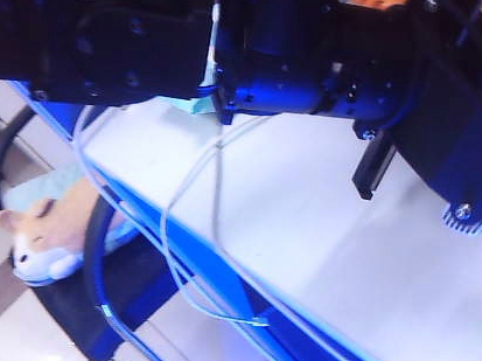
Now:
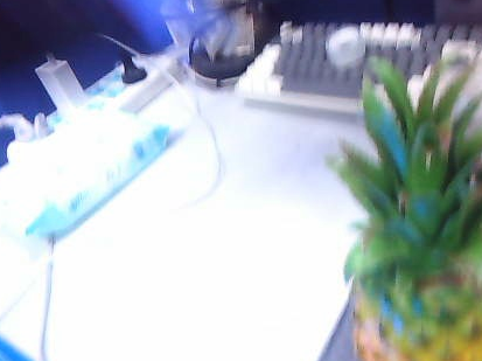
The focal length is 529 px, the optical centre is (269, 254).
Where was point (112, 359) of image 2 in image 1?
[290, 242]
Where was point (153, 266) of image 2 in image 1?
[331, 140]
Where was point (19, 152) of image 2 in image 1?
hidden
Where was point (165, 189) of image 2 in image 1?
hidden
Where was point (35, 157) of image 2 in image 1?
hidden
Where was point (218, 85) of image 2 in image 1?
out of view
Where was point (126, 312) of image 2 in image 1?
[303, 192]
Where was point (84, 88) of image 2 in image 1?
out of view
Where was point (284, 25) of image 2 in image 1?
out of view
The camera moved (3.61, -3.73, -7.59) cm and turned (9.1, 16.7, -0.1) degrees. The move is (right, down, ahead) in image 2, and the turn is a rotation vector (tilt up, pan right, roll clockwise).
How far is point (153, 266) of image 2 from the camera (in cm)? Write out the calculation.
In image 1: (331, 140)
Lens distortion: small
Corrected for the turn = (331, 140) rotated by (-9.1, -16.7, 0.1) degrees = (176, 226)
Disparity in y = 226 - 266 = -40 px
Pixels from centre = 226 - 254 = -28 px
Depth = (focal length * move down - pixels from centre * move ahead) / disparity = (529 * (-3.73) - (-28) * (-7.59)) / (-40) = (-1973.17 - 212.52) / (-40) = -2185.69 / (-40) = 54.6 cm
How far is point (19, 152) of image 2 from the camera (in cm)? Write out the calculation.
In image 1: hidden, so can't triangulate
Depth by eye: about 72.5 cm
